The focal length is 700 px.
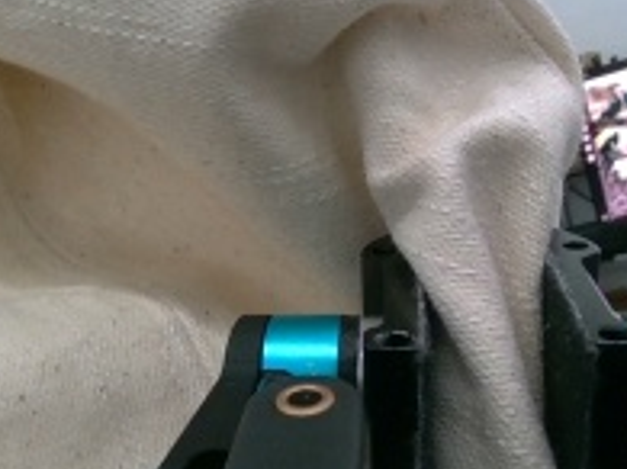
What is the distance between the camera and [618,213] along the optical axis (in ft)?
5.10

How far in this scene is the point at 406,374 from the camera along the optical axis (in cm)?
7.8

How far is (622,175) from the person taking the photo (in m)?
1.53

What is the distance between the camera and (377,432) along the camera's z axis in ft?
0.26

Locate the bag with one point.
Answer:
(43, 200)
